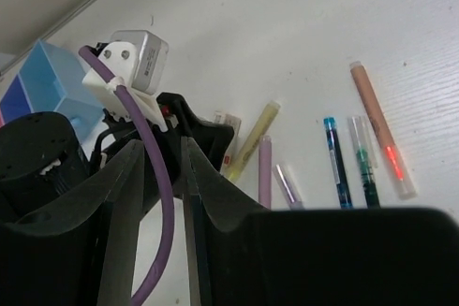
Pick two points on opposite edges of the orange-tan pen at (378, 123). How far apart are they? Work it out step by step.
Real size ~ 12.2 cm
Edges: (353, 63), (409, 197)
Apparent size = sqrt((409 - 353)**2 + (197 - 63)**2) = 145 px
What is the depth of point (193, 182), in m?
0.100
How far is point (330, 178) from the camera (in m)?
0.324
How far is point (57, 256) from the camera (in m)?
0.053
